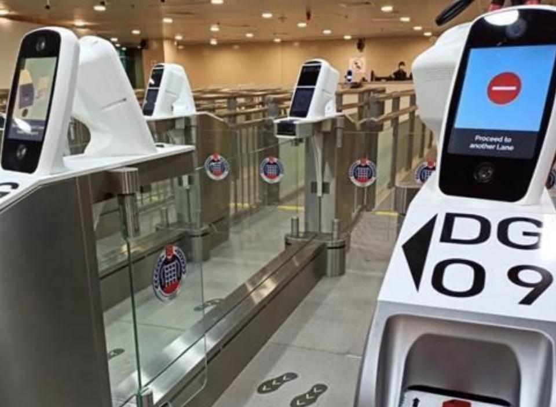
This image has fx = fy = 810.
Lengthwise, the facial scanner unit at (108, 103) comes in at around 0.43 m.
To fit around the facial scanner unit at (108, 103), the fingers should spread 0.22 m.
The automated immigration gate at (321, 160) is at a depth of 4.75 m.
